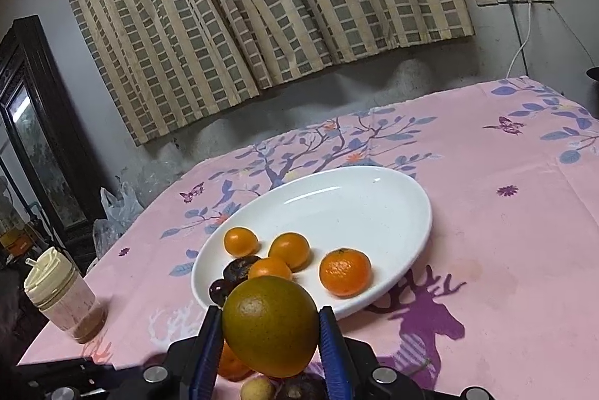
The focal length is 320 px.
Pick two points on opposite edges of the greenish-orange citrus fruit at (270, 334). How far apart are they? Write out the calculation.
Actual size ≈ 4.1 cm
Endpoints: (270, 274), (270, 377)
Size in the image = 377 − 274 = 103 px
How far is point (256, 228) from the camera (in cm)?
41.1
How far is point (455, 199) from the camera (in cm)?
30.3
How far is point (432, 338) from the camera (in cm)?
19.5
